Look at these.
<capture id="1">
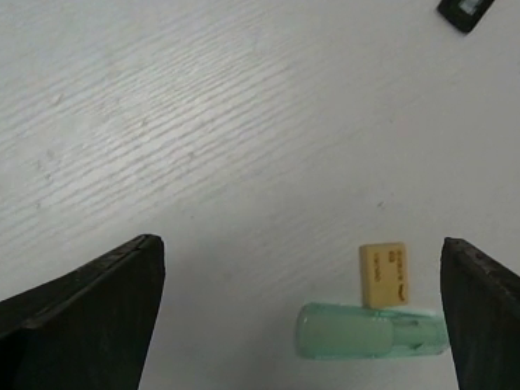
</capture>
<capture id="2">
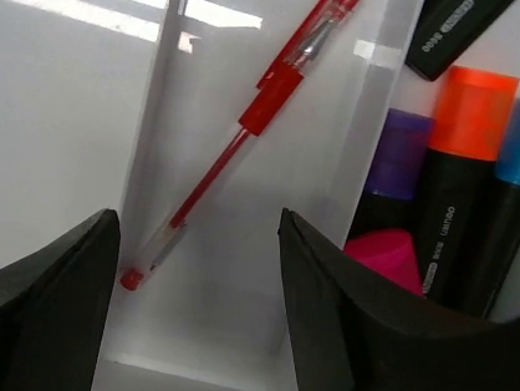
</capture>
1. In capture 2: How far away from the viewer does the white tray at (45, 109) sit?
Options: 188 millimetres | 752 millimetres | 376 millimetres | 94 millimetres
188 millimetres
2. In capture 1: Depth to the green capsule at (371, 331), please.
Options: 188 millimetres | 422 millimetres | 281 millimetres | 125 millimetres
281 millimetres
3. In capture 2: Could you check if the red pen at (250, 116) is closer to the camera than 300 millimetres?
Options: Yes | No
Yes
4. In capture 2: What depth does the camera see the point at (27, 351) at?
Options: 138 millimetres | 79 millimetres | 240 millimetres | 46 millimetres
79 millimetres
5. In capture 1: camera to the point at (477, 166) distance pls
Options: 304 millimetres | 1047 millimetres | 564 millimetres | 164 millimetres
304 millimetres
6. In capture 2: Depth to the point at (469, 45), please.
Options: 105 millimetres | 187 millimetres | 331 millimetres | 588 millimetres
187 millimetres
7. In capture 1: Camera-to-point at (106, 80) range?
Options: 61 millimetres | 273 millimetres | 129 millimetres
273 millimetres
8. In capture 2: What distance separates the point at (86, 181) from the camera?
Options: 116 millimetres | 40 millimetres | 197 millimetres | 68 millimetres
197 millimetres
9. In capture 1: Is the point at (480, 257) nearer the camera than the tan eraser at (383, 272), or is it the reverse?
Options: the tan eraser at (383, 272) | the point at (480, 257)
the point at (480, 257)
